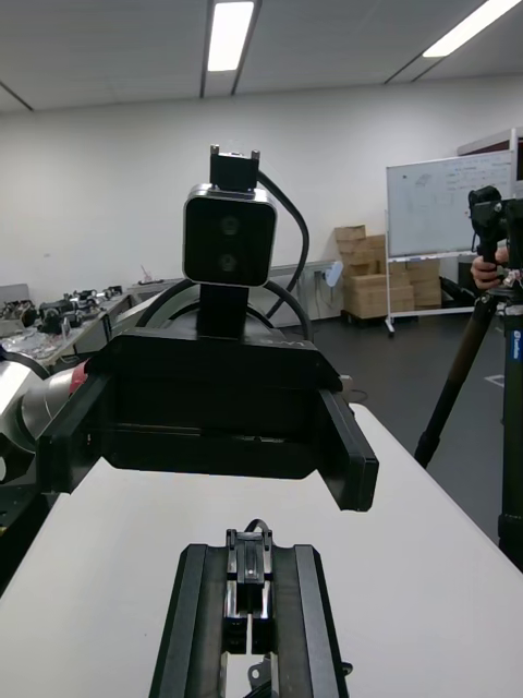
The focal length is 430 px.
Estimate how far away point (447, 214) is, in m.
4.36
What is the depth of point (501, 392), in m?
2.94
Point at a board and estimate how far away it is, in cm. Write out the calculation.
Pixel: (433, 207)
Edges: (446, 159), (454, 251)
Size in pixels = √((454 - 446)² + (251 - 159)²) = 92 px
True size ≈ 92.0 cm
Distance from the camera = focal length · true size / size in pixels = 430 · 92.0 / 92 = 430.0 cm
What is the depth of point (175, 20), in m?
3.14
